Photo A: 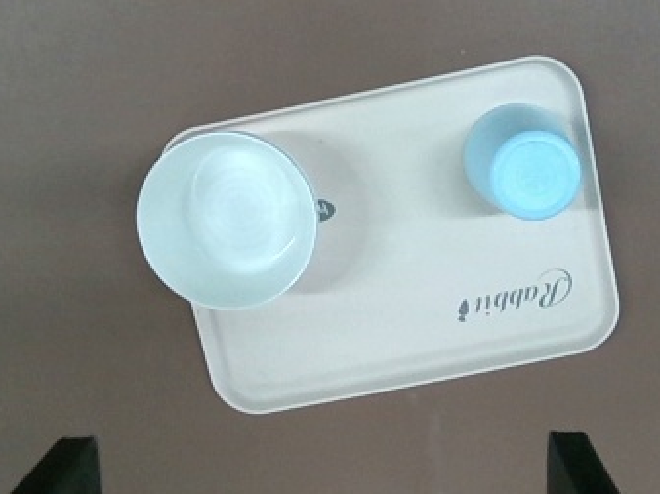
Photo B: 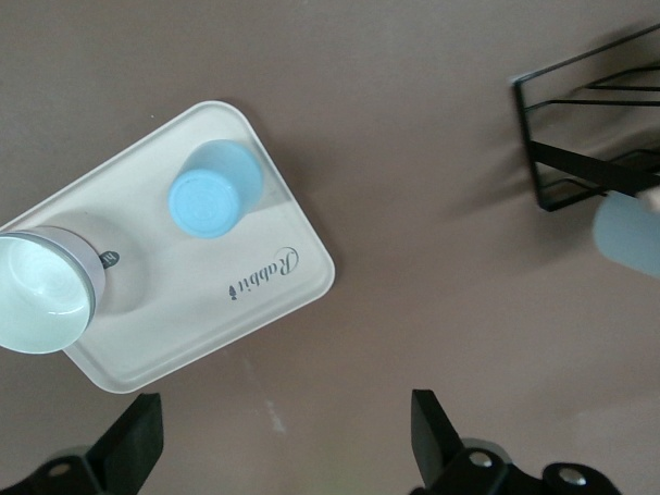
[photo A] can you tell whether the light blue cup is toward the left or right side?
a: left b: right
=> b
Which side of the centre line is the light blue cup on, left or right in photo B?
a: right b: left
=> b
